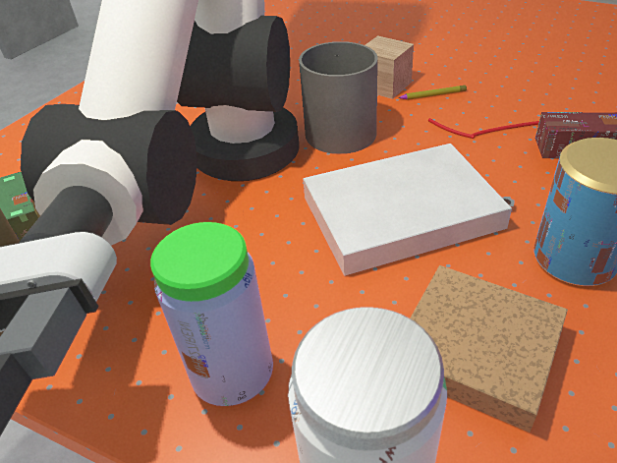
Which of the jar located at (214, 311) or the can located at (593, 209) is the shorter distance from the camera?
jar
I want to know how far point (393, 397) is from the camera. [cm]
24.4
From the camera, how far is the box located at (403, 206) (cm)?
51.3
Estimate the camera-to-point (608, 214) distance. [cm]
40.1
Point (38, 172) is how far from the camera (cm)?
43.9
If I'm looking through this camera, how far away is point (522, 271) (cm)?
47.8
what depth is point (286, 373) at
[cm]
42.0
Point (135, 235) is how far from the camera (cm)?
55.1
